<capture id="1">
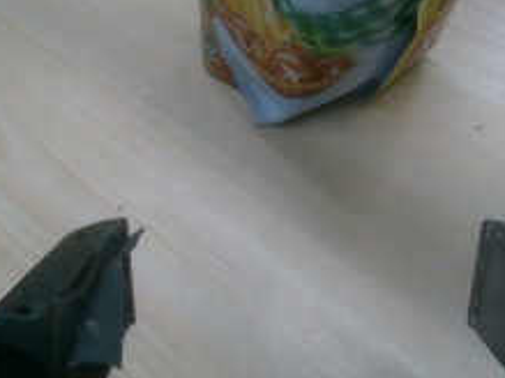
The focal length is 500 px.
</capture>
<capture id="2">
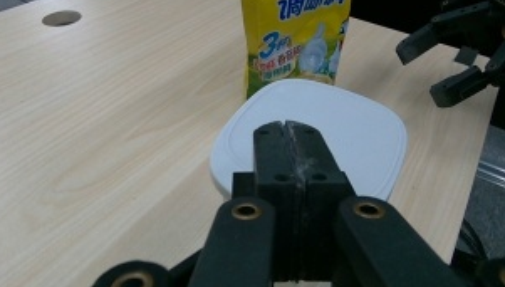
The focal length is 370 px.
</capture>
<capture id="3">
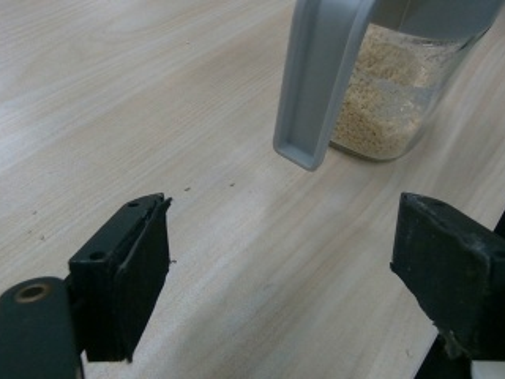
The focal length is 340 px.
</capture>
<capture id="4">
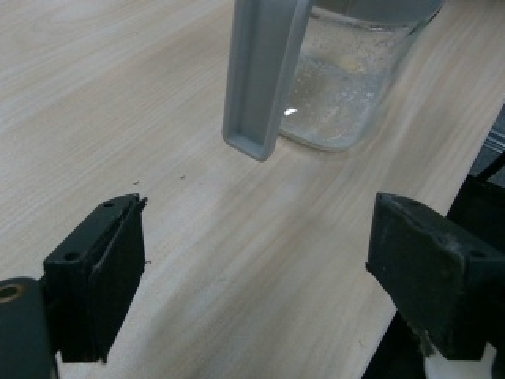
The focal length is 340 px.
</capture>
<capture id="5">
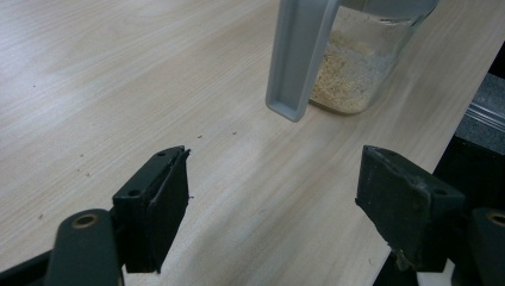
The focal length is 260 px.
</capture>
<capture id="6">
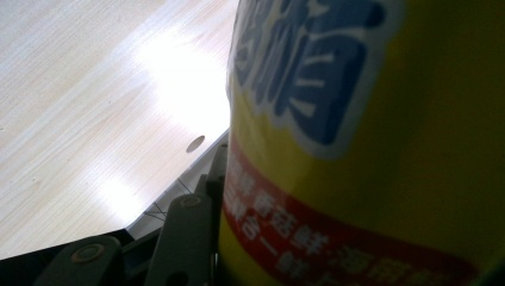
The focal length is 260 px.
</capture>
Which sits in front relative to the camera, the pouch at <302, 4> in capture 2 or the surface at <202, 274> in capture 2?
the surface at <202, 274> in capture 2
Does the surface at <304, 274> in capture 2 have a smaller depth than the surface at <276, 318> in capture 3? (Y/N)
Y
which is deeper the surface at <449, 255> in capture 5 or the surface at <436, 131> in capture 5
the surface at <436, 131> in capture 5
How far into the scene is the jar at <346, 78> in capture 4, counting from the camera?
140mm
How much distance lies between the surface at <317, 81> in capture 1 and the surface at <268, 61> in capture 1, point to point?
17mm
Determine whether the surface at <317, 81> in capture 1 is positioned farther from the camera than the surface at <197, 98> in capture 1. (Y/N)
N
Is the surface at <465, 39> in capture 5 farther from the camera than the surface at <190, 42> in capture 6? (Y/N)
N
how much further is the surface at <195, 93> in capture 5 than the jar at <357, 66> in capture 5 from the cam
41mm
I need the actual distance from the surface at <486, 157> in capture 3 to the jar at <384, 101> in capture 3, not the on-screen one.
79mm
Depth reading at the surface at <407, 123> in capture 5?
169mm
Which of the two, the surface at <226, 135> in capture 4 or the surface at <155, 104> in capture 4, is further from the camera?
the surface at <155, 104> in capture 4
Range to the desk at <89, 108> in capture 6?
263mm
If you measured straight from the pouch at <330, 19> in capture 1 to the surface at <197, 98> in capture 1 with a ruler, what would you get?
70mm
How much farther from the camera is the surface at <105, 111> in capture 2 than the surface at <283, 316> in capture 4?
217mm
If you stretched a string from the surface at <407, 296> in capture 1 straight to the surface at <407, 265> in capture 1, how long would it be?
10mm
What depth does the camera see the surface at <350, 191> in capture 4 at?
162mm
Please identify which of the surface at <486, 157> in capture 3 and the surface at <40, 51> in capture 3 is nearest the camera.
the surface at <486, 157> in capture 3
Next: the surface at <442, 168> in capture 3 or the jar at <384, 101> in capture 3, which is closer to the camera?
the jar at <384, 101> in capture 3
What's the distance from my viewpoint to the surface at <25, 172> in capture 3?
164mm
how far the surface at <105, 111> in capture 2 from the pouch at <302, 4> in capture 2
207mm
